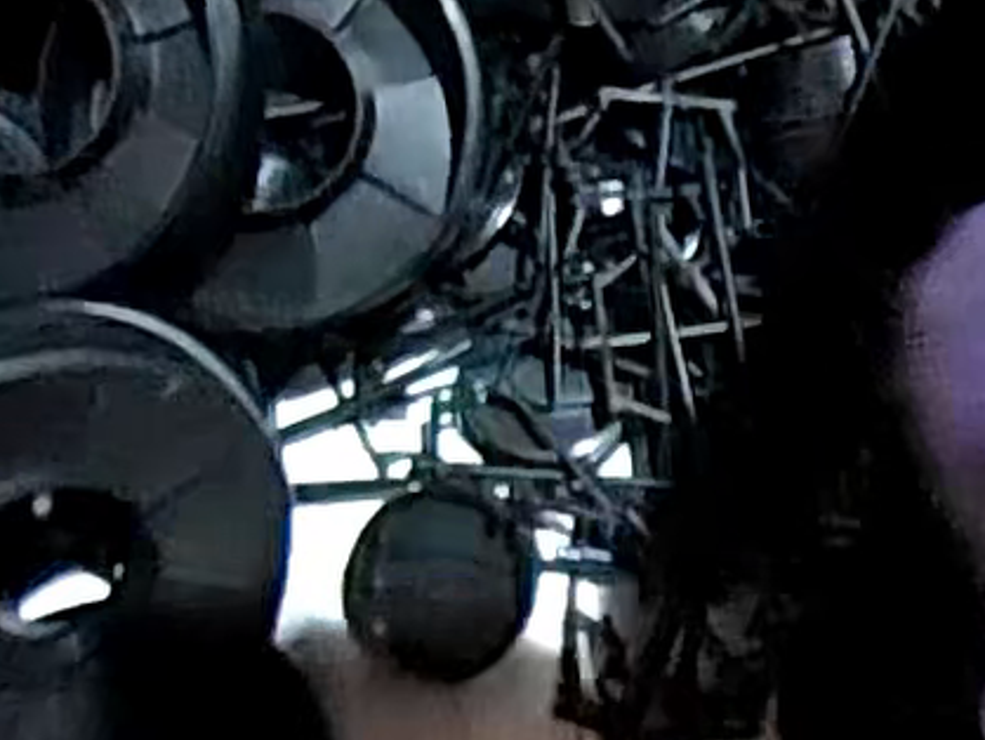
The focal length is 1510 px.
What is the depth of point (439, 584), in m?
0.548
